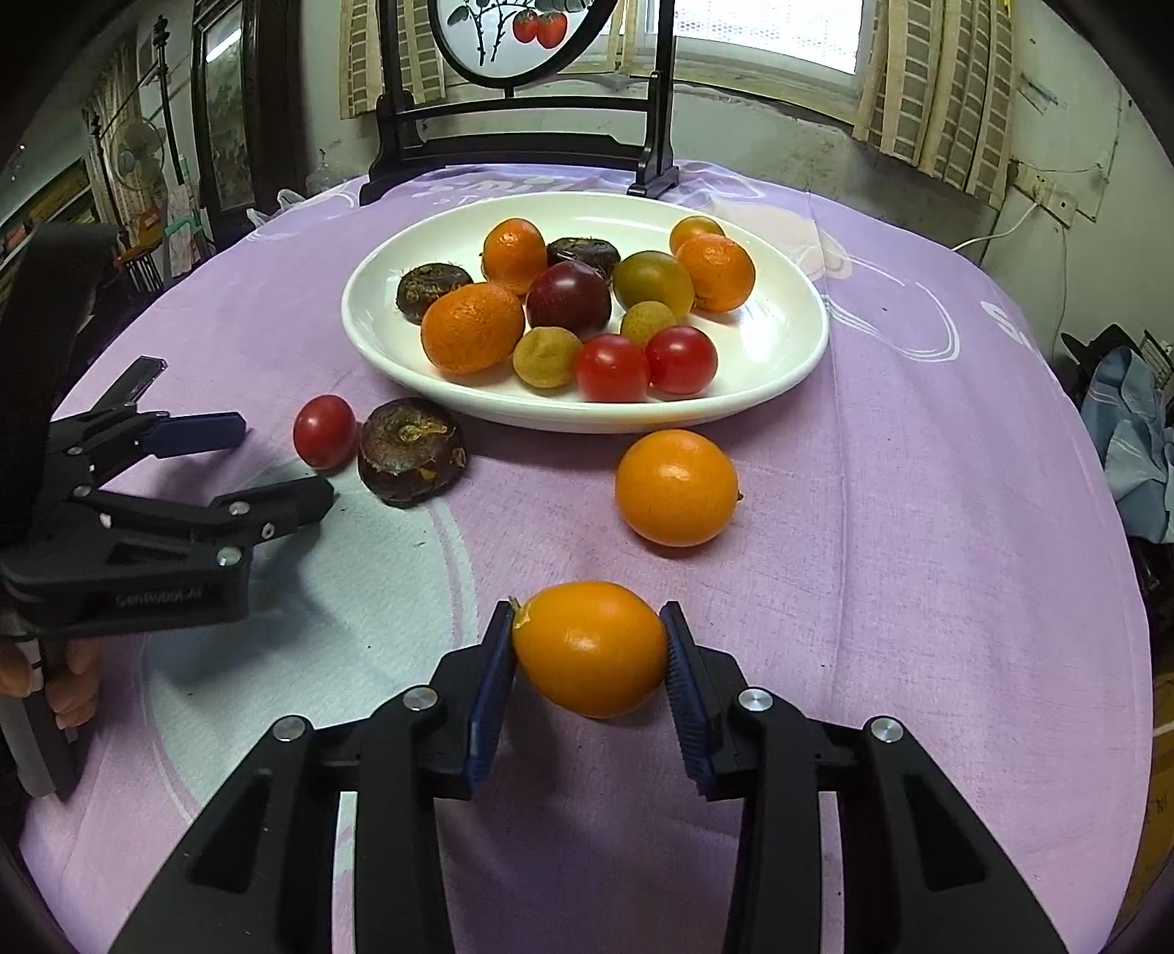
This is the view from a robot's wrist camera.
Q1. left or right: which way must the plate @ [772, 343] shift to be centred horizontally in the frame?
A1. Left.

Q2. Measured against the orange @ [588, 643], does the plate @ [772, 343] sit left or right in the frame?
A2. Right.

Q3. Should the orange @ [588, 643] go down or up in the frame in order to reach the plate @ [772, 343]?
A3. Up.

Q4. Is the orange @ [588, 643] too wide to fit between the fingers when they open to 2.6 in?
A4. Nope.

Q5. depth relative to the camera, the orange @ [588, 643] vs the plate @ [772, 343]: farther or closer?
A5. Closer.

